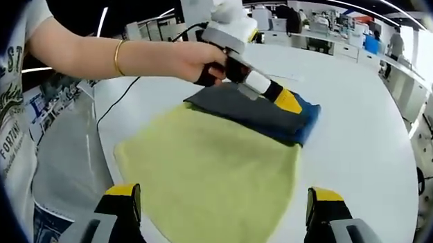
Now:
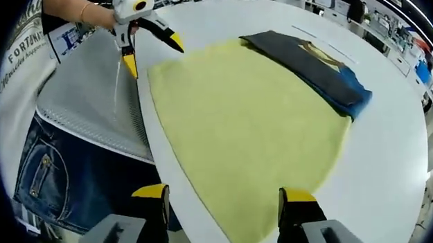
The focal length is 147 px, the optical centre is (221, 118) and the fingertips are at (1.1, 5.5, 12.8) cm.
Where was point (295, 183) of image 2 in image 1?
[259, 220]
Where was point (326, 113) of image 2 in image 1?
[273, 150]
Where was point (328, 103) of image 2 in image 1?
[273, 139]
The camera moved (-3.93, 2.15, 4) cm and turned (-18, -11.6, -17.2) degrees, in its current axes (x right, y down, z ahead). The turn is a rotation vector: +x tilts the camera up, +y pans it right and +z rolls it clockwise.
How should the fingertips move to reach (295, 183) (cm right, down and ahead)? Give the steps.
In image 1: (259, 220)
Lens distortion: too large to triangulate
Depth by eye ≈ 14.2 cm
Right of the camera ≈ 8.5 cm
Down from the camera ≈ 7.4 cm
Offset = (right, down, depth) - fingertips = (8.5, 7.4, 14.2) - (1.1, 5.5, 12.8) = (7.4, 1.9, 1.4) cm
Would closing now pinch that exact spot? no
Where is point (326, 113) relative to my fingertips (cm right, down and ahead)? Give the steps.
In image 1: (273, 150)
Lens distortion: too large to triangulate
Depth by eye ≈ 19.3 cm
Right of the camera ≈ 16.9 cm
Down from the camera ≈ -0.8 cm
Offset = (right, down, depth) - fingertips = (16.9, -0.8, 19.3) - (1.1, 5.5, 12.8) = (15.8, -6.3, 6.5) cm
Would closing now pinch that exact spot? no
